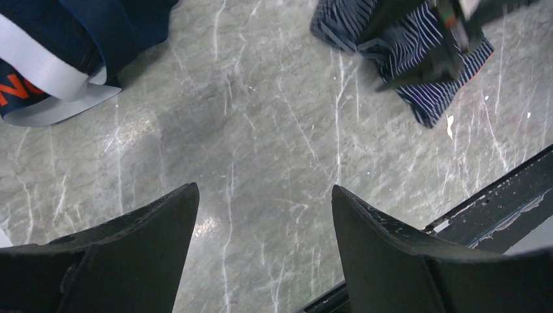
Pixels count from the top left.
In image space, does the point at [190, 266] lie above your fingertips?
No.

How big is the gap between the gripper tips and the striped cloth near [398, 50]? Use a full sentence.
Measured at the fingertips, my distance to the striped cloth near [398, 50] is 28.5 centimeters.

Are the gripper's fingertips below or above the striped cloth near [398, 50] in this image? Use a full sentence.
The gripper's fingertips appear below the striped cloth near [398, 50] in the image.

